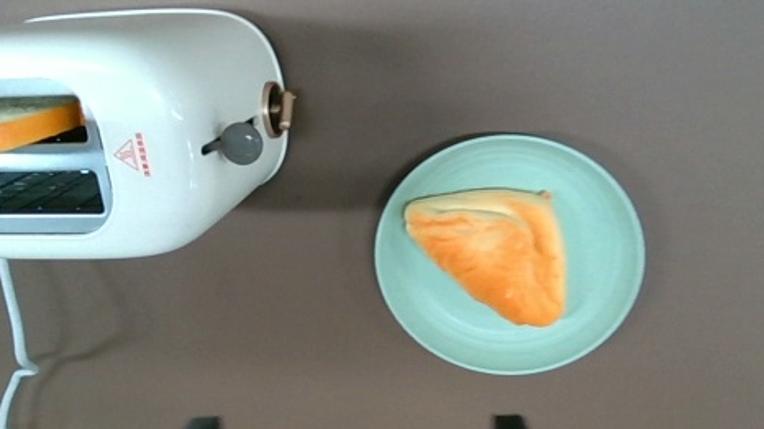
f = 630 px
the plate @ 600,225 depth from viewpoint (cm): 47.2
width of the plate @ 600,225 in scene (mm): 204
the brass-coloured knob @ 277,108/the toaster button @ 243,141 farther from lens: brass-coloured knob
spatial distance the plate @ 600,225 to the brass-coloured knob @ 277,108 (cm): 25.1
